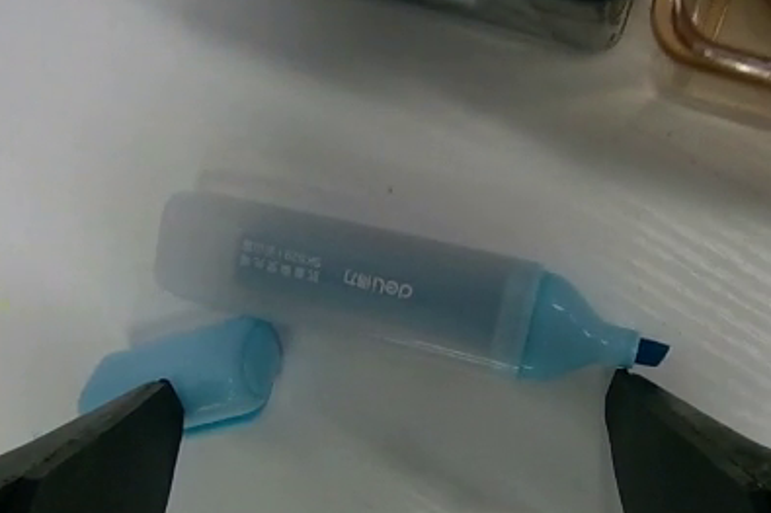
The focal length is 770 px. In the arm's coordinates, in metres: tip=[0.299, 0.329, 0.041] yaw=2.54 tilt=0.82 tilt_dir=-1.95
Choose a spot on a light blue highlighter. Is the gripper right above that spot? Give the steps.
Light blue highlighter: pixel (223, 367)
Where the gripper would land: (411, 381)
Error right in the picture: about -0.036 m
Error up in the picture: about 0.005 m
Picture right, in the arm's axes = (cos(yaw), sin(yaw)) = (cos(2.54), sin(2.54)) = (-0.824, 0.566)
Picture up, in the arm's axes = (-sin(yaw), cos(yaw)) = (-0.566, -0.824)
Move = error right * picture right + error up * picture up = -0.036 * (-0.824, 0.566) + 0.005 * (-0.566, -0.824) = (0.027, -0.024) m
Target = tip + move = (0.299, 0.329) + (0.027, -0.024) = (0.326, 0.305) m
Distance to move = sqrt(0.027^2 + (-0.024)^2) = 0.036 m
Lined up (within 0.02 m)? 0.036 >= 0.02, so no
